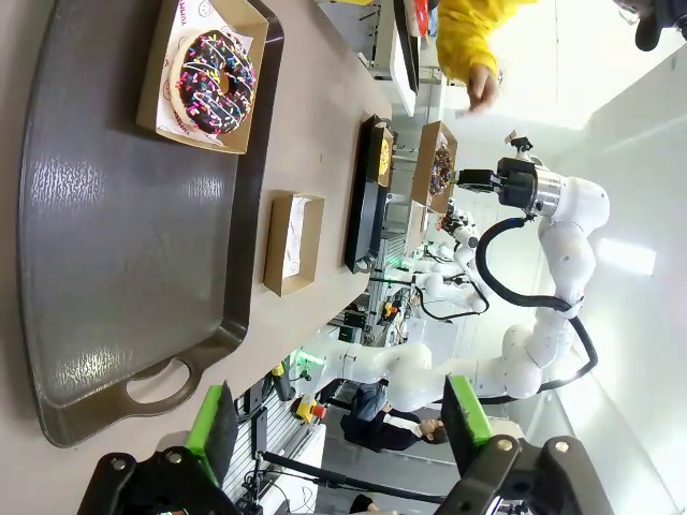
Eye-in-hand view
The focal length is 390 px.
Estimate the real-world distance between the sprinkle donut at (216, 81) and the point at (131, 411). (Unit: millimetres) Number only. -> 282
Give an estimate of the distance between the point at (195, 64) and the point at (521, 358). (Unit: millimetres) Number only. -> 832
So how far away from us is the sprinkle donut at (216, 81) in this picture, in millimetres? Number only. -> 278
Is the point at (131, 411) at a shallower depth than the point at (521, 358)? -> Yes
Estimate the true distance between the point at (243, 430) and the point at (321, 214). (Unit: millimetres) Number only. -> 593
